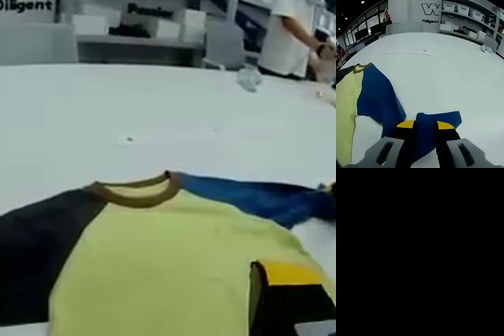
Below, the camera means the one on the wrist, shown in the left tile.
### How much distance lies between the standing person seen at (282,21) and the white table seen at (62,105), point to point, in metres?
Approximately 1.411 m.

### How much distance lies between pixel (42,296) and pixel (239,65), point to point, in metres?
Approximately 2.614 m.

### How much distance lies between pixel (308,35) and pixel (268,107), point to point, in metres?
Approximately 0.780 m.

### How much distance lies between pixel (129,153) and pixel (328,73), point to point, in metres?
Approximately 2.375 m.

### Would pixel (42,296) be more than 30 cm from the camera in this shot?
No.

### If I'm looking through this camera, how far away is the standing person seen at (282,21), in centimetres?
The standing person seen at (282,21) sits about 142.2 cm away.

